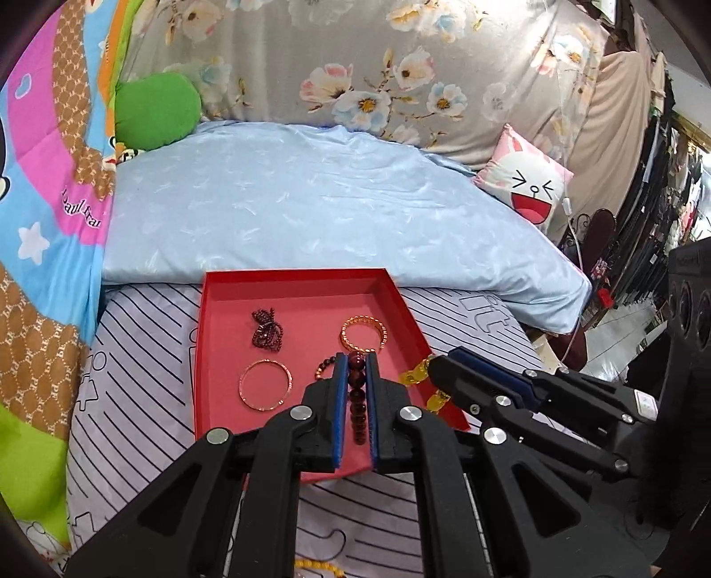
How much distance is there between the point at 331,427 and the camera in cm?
7.4

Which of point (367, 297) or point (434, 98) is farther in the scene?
point (434, 98)

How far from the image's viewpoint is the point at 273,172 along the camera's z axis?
0.560m

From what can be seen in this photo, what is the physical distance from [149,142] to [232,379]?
0.766 meters

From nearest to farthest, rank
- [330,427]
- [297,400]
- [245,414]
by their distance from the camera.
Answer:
[330,427] → [245,414] → [297,400]

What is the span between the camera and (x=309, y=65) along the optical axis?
0.696 meters

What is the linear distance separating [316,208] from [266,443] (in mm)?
460

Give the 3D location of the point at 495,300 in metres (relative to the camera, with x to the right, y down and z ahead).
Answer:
(0.270, 0.022, 0.482)

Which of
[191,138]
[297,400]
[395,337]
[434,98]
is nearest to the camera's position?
[297,400]

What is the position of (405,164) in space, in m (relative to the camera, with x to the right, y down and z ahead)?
(0.168, -0.419, 0.841)

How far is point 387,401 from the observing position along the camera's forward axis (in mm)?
85

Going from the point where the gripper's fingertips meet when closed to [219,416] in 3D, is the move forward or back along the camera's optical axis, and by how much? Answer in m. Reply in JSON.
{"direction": "forward", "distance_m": 0.090}

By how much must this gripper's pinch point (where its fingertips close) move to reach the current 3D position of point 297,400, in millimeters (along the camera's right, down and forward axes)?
(-59, 78, 126)

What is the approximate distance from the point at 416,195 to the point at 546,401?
0.636 metres

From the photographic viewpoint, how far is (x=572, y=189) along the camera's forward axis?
95.4 cm

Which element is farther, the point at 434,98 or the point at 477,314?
the point at 434,98

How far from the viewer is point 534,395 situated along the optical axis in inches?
4.11

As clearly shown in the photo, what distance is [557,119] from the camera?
0.773 meters

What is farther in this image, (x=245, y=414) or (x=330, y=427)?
(x=245, y=414)

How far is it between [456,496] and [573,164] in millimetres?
1442

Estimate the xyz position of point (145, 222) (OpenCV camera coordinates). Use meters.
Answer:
(-0.336, -0.106, 0.331)

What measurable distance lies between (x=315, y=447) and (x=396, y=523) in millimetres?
211

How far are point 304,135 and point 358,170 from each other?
0.939 feet

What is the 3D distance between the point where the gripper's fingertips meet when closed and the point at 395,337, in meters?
0.223

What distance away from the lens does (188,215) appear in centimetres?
37.4

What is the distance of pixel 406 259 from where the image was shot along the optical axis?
0.429 metres

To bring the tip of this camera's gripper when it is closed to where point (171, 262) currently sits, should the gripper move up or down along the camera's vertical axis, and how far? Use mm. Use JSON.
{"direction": "up", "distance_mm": 69}
